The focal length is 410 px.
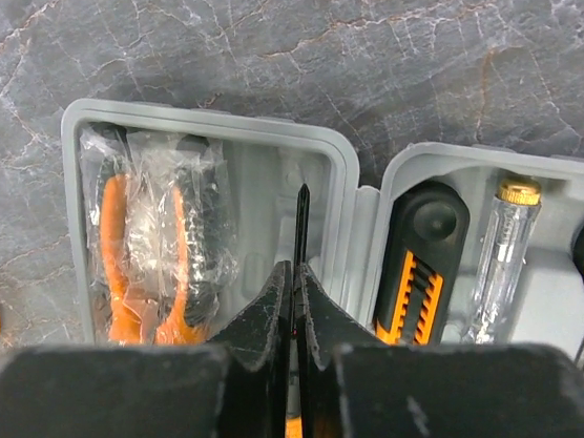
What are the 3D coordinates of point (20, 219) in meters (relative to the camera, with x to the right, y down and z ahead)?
(-0.145, 0.000, 0.220)

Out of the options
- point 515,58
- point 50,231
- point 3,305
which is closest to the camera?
point 515,58

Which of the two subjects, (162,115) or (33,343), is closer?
(162,115)

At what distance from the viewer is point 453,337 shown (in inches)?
6.42

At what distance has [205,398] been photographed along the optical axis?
0.032 metres

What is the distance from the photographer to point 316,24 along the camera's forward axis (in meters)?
0.151

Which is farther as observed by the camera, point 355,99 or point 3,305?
point 3,305

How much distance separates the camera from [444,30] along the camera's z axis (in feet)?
0.461

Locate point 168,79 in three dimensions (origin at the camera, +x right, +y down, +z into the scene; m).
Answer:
(-0.051, -0.058, 0.172)

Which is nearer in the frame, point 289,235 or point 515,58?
point 515,58

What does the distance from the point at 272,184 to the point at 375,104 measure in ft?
0.168

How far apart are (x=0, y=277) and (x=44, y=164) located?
0.085 meters

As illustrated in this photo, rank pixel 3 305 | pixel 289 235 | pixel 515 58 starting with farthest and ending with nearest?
1. pixel 3 305
2. pixel 289 235
3. pixel 515 58

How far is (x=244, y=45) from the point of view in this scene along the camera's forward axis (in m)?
0.160

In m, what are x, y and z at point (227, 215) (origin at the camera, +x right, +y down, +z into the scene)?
(-0.025, -0.001, 0.161)

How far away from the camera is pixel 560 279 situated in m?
0.140

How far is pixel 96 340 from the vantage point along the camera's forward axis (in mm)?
199

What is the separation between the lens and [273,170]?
0.554 feet

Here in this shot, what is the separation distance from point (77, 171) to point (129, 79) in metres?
0.045

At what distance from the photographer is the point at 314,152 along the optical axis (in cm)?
15.7

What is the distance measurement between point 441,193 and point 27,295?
0.764 ft

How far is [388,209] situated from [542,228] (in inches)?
2.17

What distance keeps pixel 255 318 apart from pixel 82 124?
117 mm
